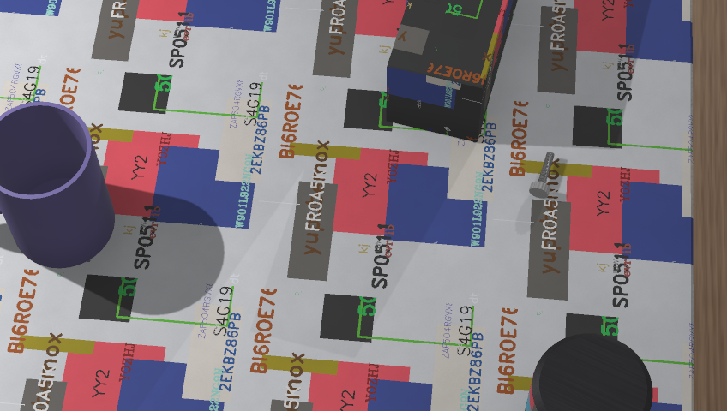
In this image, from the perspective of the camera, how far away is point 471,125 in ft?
3.80

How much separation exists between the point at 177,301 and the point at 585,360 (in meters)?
0.30

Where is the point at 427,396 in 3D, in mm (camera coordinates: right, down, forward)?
(44, 130, 1087)

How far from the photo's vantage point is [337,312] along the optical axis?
111.6 cm

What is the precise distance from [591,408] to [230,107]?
0.38 metres

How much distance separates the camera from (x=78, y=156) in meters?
1.13

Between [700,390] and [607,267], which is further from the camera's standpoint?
[700,390]

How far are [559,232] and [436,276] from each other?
0.10 m

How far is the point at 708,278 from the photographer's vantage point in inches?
79.74

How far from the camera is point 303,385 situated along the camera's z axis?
3.579ft

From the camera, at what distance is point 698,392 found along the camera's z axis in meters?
1.96

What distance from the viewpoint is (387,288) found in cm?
112.4

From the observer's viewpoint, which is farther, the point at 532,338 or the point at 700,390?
the point at 700,390

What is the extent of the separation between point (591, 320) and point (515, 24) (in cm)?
25.2

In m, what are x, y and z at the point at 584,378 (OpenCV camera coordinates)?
(0.135, 0.106, 0.975)

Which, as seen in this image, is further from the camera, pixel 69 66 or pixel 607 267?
pixel 69 66

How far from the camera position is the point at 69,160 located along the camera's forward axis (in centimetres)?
113.7
